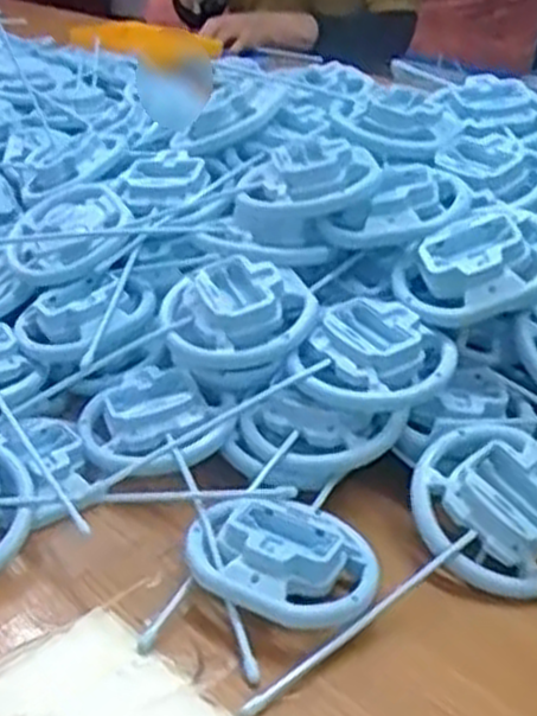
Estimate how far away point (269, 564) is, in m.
0.50
